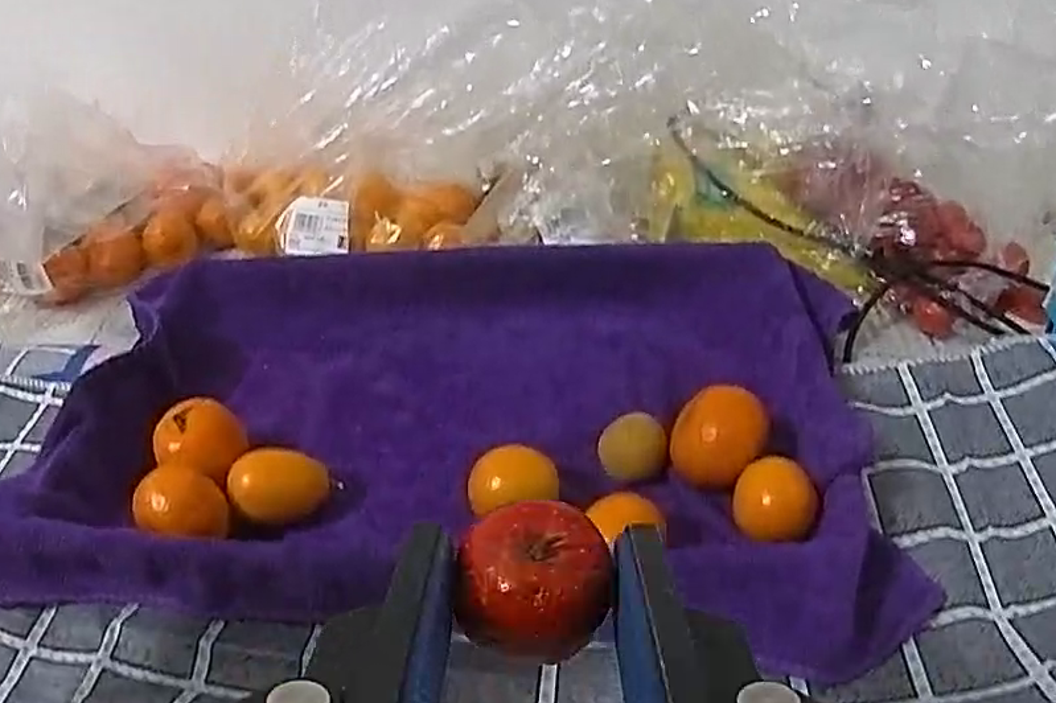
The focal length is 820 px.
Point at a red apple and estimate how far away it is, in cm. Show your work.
Pixel: (534, 576)
Edge pixels: (535, 500), (535, 658)
Size in the image = 658 - 500 = 158 px
True size ~ 2.2 cm
Distance = focal length * true size / size in the image = 820 * 2.2 / 158 = 11.4 cm
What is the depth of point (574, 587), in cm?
10.6
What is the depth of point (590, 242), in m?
0.43
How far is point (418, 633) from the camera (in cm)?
8.9
